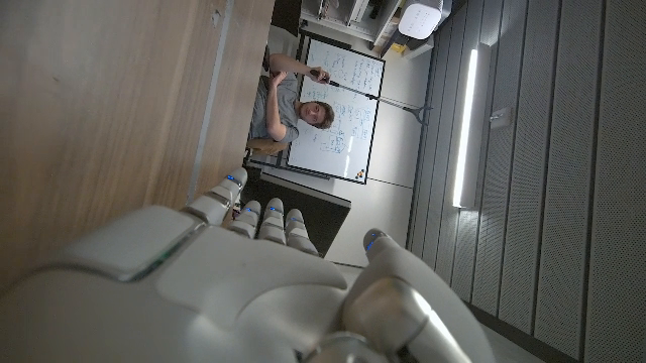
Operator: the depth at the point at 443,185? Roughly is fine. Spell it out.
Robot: two hundred twelve centimetres
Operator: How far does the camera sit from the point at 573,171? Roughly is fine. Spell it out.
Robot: one hundred seventeen centimetres
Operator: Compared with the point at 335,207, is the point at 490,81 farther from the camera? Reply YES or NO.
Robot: YES
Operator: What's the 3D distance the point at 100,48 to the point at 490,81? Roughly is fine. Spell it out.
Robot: two hundred thirty-five centimetres
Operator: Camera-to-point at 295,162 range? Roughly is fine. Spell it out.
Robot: two hundred nine centimetres
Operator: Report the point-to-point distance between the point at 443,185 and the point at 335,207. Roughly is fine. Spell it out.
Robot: one hundred seventy-eight centimetres
